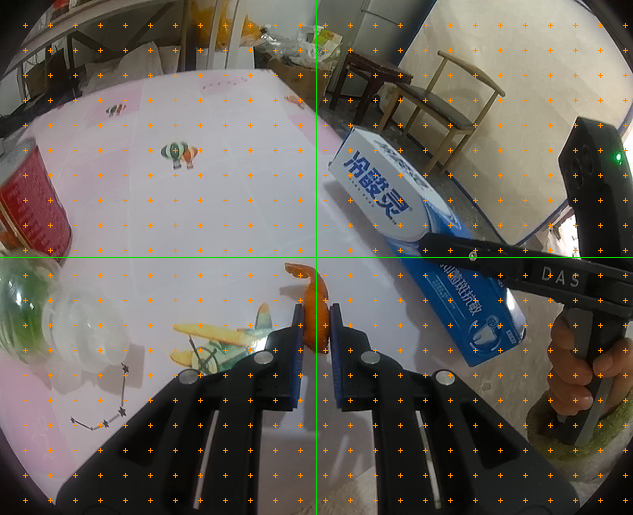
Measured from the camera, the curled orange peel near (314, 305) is 11.9 centimeters away.
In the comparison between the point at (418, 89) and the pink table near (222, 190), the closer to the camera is the pink table near (222, 190).
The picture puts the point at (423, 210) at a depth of 14.9 centimeters.
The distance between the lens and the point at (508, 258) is 8.9 centimeters.
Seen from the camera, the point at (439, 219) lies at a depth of 14.3 centimeters.
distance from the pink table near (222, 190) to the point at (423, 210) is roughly 15.8 centimeters
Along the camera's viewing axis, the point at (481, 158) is 113.2 centimeters out.
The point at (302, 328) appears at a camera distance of 10.3 centimeters.
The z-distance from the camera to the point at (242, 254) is 16.4 centimeters.
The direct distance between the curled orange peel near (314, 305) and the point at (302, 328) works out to 1.8 centimeters.
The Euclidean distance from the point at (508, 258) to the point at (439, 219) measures 6.0 centimeters.
